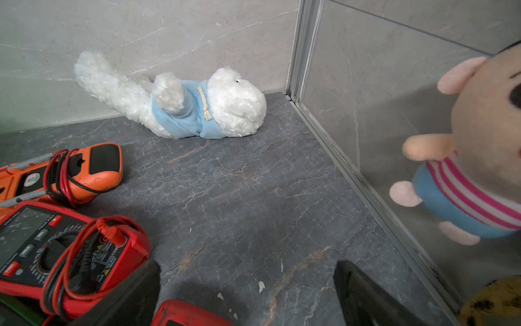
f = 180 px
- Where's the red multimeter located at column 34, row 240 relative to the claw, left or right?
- left
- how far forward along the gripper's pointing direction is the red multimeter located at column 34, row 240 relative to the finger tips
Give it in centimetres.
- 7.3 centimeters
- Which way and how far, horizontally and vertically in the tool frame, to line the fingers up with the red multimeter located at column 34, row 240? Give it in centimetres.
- left 22.9 centimeters, down 6.5 centimeters
